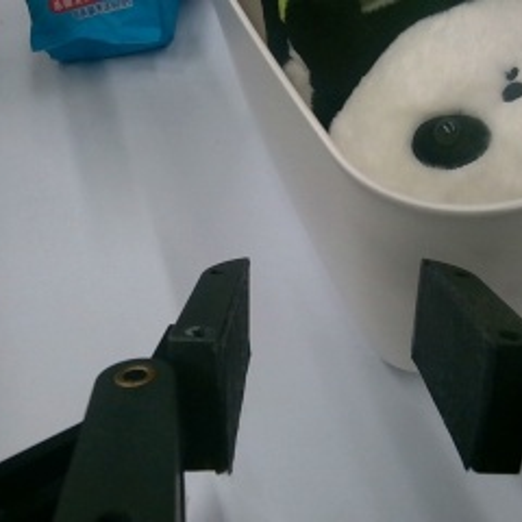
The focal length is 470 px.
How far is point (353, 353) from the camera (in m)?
0.245
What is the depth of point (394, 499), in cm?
20.7
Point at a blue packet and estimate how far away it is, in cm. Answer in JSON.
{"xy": [83, 29], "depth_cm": 37.5}
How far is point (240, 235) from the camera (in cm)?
29.6
